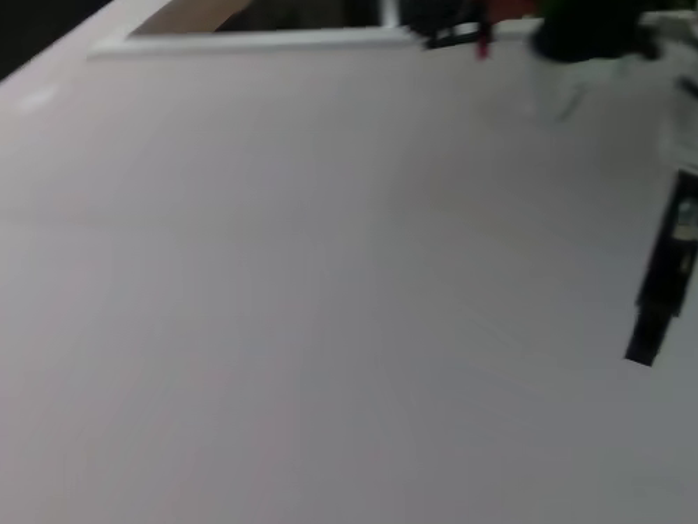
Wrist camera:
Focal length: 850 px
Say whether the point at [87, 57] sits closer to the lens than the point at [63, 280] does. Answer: No.
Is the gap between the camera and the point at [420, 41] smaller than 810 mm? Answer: No.
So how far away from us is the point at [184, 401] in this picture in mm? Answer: The point at [184, 401] sits about 726 mm away.
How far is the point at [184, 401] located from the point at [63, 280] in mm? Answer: Just about 261 mm.
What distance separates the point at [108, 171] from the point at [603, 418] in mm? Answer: Around 707 mm, point to point.
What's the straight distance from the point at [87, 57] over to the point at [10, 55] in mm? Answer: Looks like 1391 mm.
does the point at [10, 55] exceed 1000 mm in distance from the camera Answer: Yes.
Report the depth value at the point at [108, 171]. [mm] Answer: Depth: 1089 mm.
